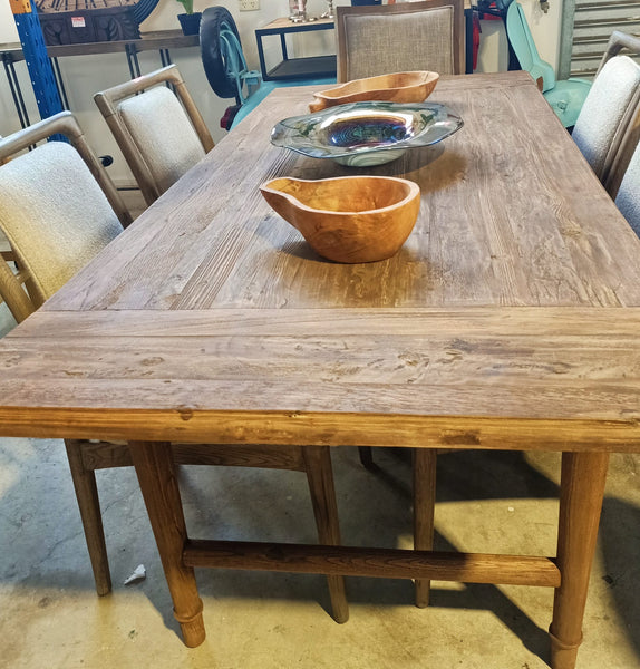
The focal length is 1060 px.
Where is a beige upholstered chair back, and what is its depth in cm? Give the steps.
Location: (156, 128)
Endpoints: (138, 77), (174, 182)
Apparent size = √((174 - 138)² + (182 - 77)²) = 111 px
Physical size ≈ 35.8 cm
Depth = focal length · physical size / apparent size = 1060 · 35.8 / 111 = 341.9 cm
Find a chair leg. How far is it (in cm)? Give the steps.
Location: (325, 517)
Endpoints: (316, 446), (342, 620)
Apparent size = √((342 - 316)² + (620 - 446)²) = 176 px
Physical size ≈ 42.8 cm
Depth = focal length · physical size / apparent size = 1060 · 42.8 / 176 = 257.8 cm
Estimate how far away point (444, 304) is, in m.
2.207
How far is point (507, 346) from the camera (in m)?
2.066
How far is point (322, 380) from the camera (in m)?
2.022
